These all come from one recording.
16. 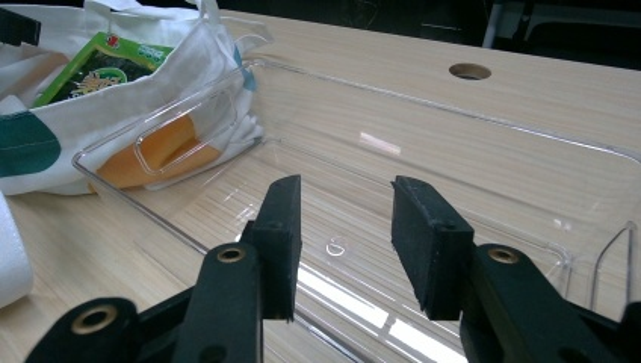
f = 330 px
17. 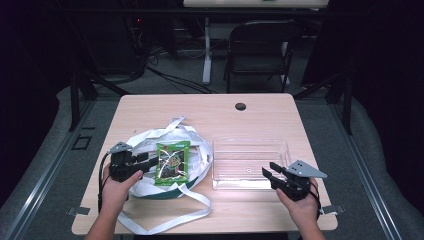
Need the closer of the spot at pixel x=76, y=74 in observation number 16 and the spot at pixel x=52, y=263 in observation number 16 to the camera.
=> spot at pixel x=52, y=263 in observation number 16
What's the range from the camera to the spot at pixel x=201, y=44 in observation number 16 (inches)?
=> 10
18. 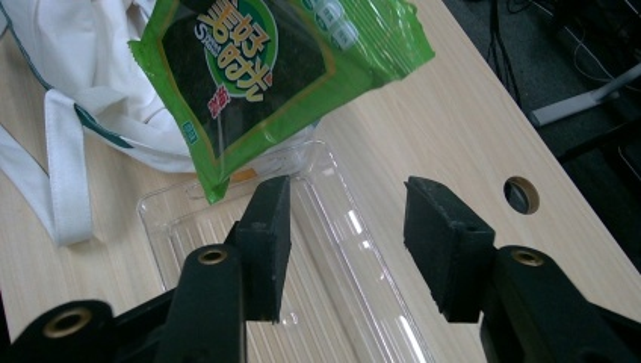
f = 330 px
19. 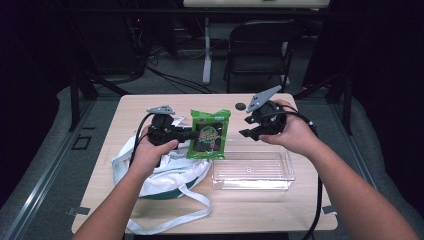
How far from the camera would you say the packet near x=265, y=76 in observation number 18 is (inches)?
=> 6
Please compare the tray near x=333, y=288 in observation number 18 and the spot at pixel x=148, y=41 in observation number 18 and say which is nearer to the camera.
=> spot at pixel x=148, y=41 in observation number 18
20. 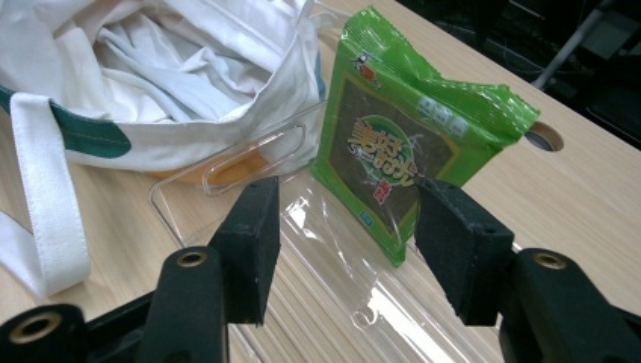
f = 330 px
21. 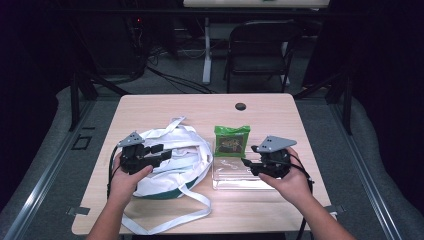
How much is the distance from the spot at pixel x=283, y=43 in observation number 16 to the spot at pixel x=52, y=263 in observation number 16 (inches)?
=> 16
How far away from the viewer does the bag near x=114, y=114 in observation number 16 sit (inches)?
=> 8
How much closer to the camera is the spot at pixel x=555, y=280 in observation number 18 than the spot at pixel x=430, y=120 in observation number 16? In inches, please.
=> 11
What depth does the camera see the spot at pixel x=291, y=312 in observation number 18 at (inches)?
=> 12
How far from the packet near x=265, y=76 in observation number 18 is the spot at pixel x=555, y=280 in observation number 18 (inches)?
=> 5
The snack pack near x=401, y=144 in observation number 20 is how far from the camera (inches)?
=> 8
